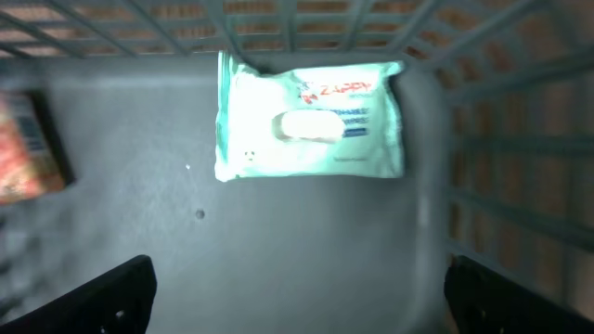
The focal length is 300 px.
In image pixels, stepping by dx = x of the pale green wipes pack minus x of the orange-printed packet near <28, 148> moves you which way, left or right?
Right
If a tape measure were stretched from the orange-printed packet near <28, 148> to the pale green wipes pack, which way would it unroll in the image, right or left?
Right
